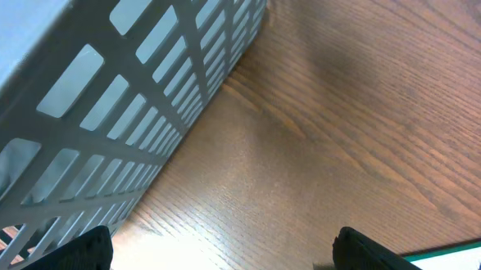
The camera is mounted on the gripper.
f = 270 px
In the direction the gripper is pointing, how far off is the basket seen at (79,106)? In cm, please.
About 2.8 centimetres.
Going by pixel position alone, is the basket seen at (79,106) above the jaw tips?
Yes.
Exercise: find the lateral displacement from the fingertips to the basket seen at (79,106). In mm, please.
Looks like 53 millimetres left.
